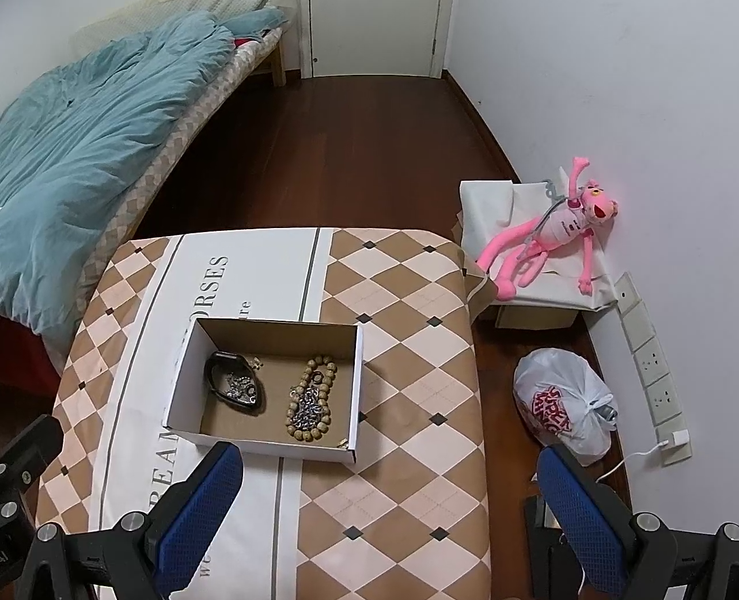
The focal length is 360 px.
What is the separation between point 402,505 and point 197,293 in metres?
0.370

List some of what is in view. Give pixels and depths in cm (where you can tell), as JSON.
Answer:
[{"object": "power strip", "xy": [651, 367], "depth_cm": 57.6}, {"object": "silver chain", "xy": [311, 399]}, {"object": "plastic bag", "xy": [562, 407], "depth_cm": 61.2}, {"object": "table", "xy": [409, 471], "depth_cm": 32.1}, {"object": "open cardboard box", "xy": [352, 388]}, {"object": "pink plush toy", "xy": [559, 229], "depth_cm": 77.9}]

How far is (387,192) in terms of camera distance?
1.295 m

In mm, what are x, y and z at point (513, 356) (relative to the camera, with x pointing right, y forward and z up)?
(380, 876, -142)

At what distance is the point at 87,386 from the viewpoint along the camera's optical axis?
1.191ft

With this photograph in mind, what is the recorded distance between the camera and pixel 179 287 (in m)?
0.455

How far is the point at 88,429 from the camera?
1.079ft

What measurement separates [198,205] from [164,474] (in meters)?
1.208

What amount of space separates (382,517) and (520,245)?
76.1 centimetres

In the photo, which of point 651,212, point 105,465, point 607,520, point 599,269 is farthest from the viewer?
point 599,269

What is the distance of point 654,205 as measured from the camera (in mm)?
559

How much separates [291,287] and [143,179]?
52.1 cm

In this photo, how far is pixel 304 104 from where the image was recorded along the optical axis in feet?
5.897

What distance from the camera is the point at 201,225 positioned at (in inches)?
47.30

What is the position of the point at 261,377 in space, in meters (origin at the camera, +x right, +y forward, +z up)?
(-0.122, 0.378, -0.084)

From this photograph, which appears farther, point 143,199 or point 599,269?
point 599,269

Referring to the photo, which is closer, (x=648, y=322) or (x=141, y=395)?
(x=141, y=395)

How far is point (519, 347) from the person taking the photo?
890 mm
